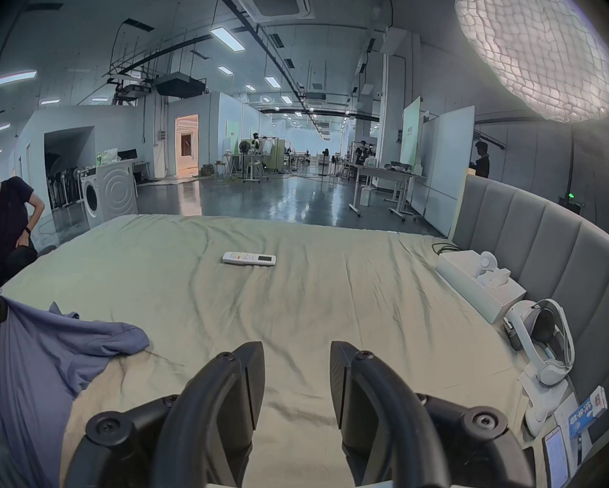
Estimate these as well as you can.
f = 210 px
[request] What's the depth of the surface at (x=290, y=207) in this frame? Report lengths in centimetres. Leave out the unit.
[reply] 334.8
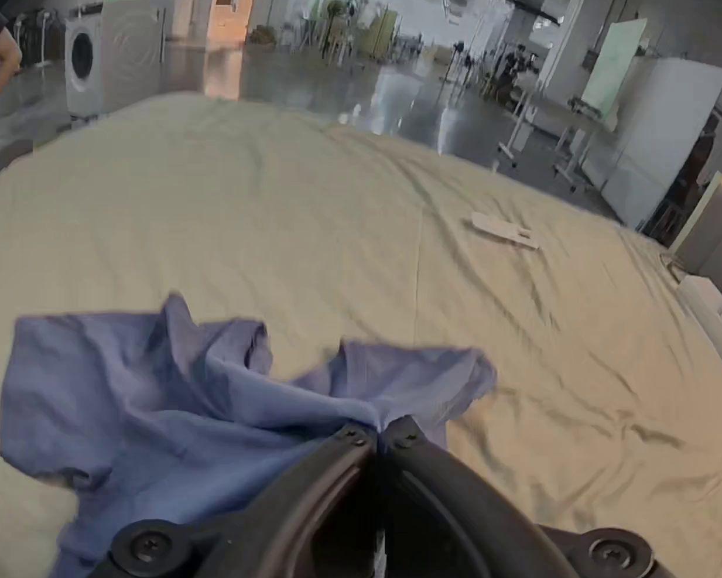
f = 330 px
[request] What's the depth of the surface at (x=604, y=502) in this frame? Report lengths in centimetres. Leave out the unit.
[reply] 25.0
